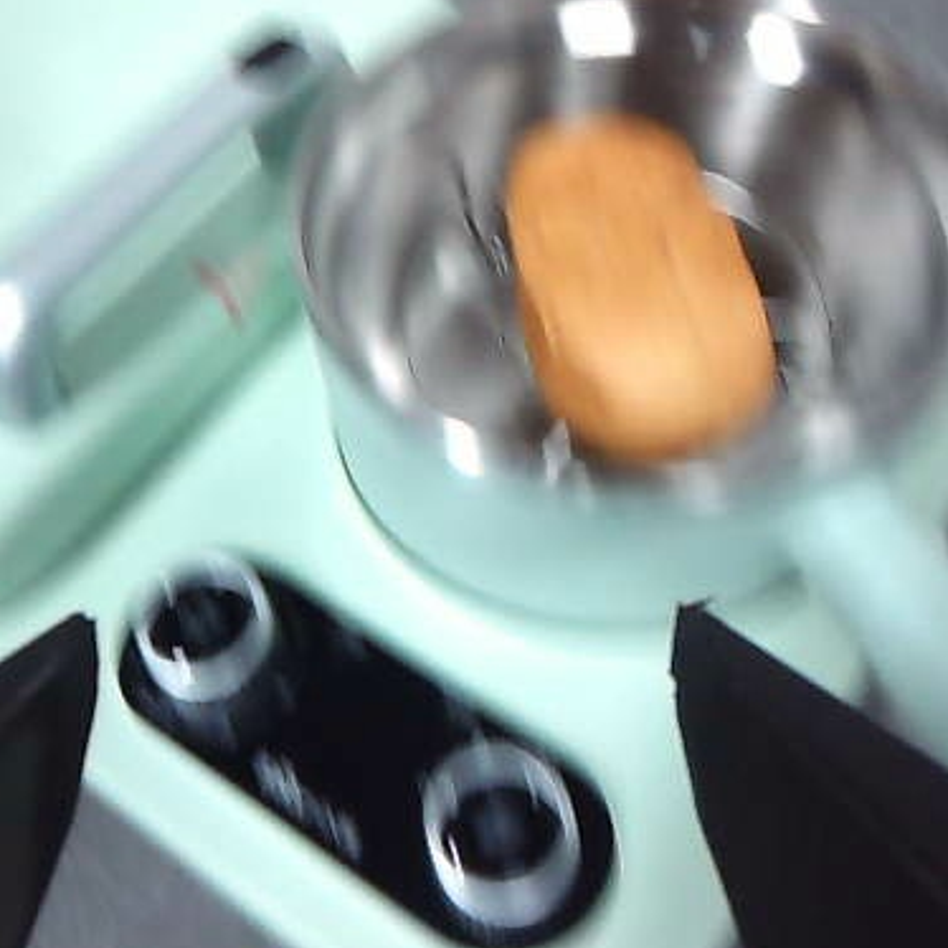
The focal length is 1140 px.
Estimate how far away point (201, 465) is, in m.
0.323
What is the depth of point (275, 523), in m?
0.312
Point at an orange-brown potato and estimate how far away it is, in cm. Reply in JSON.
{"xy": [642, 300], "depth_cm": 24.3}
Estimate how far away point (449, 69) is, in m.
0.283
